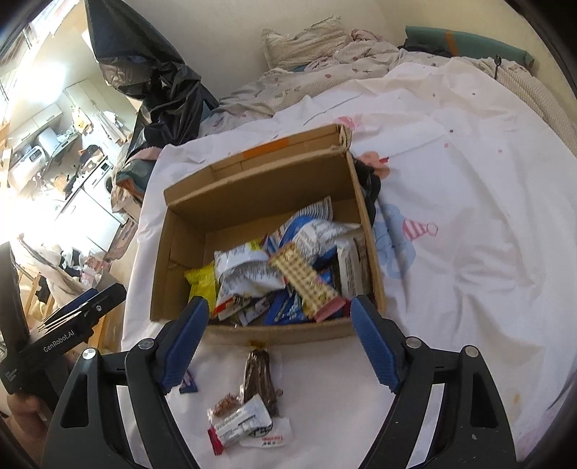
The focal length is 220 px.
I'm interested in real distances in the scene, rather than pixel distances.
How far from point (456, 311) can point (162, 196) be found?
0.657 metres

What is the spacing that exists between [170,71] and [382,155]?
0.989 metres

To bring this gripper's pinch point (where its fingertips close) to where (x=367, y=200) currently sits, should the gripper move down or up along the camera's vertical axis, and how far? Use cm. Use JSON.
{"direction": "up", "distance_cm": 9.4}

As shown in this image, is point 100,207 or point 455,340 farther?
point 100,207

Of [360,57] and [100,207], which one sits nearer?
[360,57]

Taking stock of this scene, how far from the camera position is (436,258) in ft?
0.738

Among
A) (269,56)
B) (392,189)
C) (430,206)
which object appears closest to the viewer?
(430,206)

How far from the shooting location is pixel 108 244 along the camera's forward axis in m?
2.117

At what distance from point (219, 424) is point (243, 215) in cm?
31.3

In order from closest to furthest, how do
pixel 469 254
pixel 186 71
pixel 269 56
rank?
pixel 469 254 < pixel 186 71 < pixel 269 56

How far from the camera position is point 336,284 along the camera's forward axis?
251mm

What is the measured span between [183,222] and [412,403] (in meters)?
0.372

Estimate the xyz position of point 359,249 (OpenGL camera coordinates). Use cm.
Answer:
(8.7, -1.0, -23.2)

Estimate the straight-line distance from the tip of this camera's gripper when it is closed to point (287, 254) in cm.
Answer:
12.6

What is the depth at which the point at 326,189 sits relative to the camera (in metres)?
0.297

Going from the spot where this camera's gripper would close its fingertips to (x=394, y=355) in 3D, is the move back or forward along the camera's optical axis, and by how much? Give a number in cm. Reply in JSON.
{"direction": "back", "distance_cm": 6.4}

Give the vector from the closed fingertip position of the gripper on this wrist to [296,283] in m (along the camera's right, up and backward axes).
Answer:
(0.017, -0.010, -0.106)

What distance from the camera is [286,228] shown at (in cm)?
29.7

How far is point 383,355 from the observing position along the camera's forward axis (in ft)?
0.233

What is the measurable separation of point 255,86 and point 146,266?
46.42 inches

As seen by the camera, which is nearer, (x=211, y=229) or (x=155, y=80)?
(x=211, y=229)

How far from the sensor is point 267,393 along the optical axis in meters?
0.217

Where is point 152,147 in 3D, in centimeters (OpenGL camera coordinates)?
(-39.3, 28.9, -56.5)

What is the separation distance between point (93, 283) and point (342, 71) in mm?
2079

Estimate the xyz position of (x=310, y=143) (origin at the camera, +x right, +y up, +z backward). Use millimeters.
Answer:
(59, 186, -397)

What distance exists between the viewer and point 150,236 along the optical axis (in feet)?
1.573

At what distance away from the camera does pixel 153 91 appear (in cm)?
76.9
